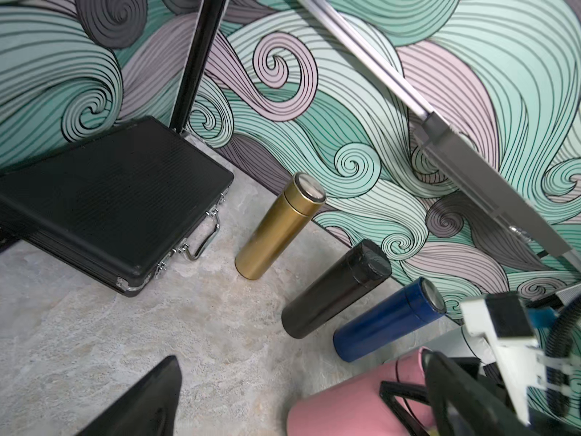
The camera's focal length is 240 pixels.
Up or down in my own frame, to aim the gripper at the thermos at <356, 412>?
down
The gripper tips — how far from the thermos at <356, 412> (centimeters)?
23.6
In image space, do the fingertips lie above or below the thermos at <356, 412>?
above
